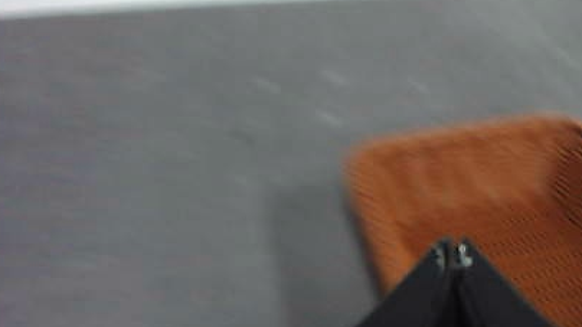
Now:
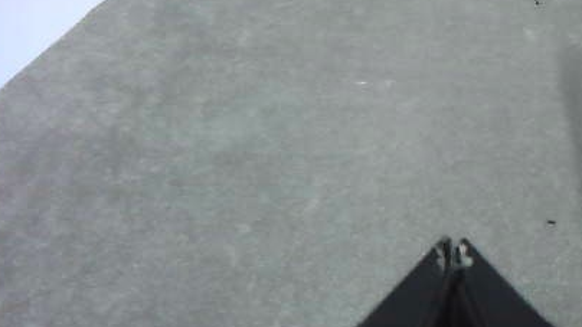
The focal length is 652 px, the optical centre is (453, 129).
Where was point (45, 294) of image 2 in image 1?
out of view
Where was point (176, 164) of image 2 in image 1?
out of view
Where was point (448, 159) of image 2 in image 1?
[172, 326]
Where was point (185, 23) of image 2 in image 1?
out of view
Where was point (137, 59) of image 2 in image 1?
out of view
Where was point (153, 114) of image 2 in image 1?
out of view
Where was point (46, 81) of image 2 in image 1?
out of view
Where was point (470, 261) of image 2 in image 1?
on the gripper
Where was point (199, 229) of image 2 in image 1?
out of view
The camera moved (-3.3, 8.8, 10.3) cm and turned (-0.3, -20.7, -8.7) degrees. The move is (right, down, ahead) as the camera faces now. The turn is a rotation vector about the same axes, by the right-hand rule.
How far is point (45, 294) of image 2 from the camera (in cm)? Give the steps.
Match in image 1: out of view, so can't triangulate
Estimated depth ≈ 27.4 cm
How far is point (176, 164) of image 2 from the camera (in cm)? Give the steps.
Match in image 1: out of view, so can't triangulate
Estimated depth ≈ 34.4 cm
